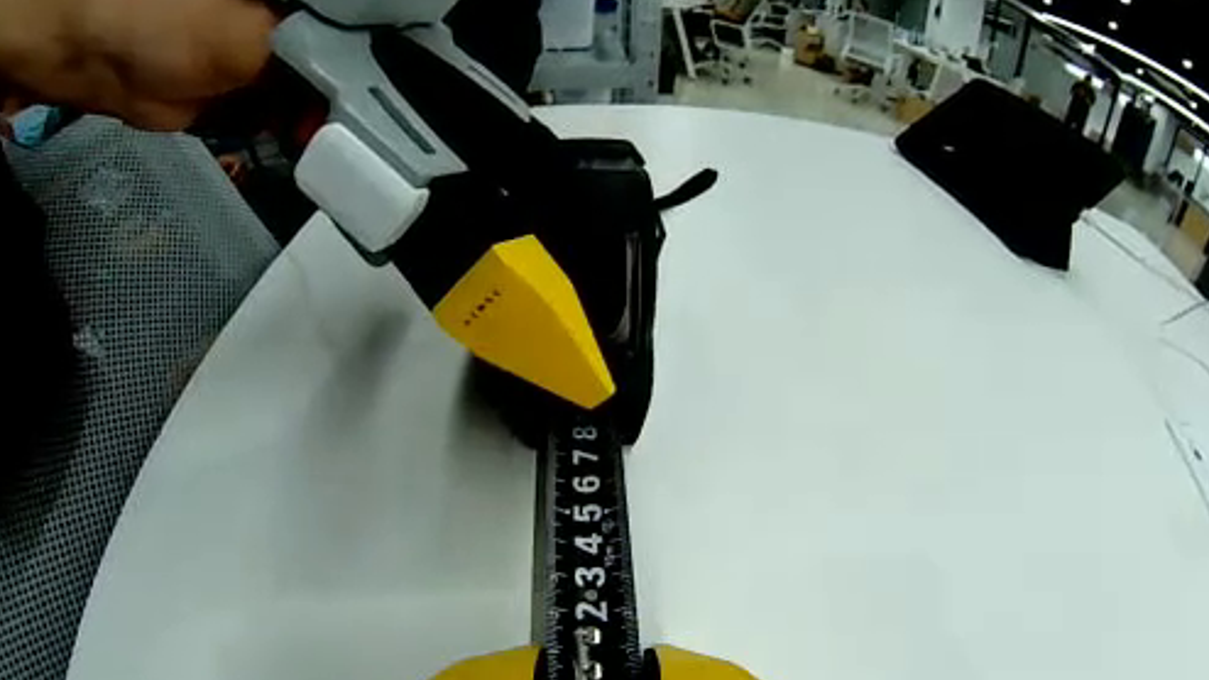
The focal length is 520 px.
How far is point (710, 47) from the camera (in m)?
3.522
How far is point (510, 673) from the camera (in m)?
0.088
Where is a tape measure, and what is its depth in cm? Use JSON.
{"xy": [588, 637], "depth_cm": 11.2}
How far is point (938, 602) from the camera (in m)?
0.134
